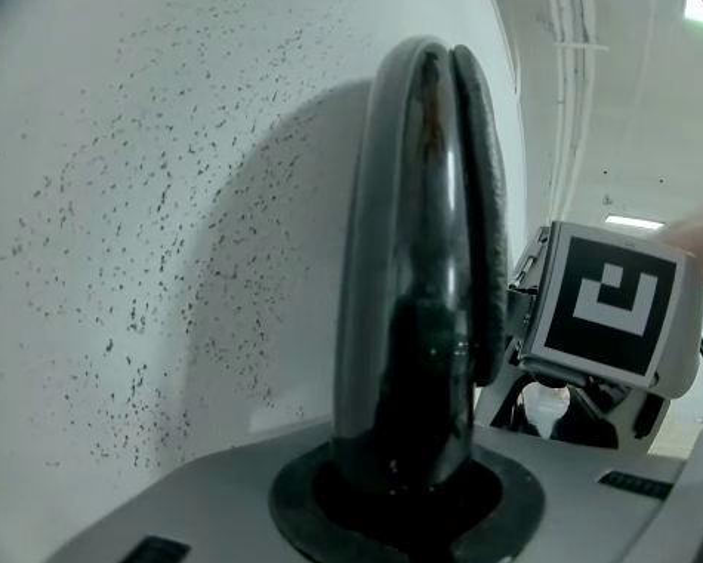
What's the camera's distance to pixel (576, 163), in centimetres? Roughly 139.7 centimetres
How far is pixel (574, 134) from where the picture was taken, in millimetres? Roughly 1170 millimetres
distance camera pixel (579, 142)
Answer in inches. Roughly 47.1 inches
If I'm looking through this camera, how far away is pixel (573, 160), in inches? Roughly 55.0 inches
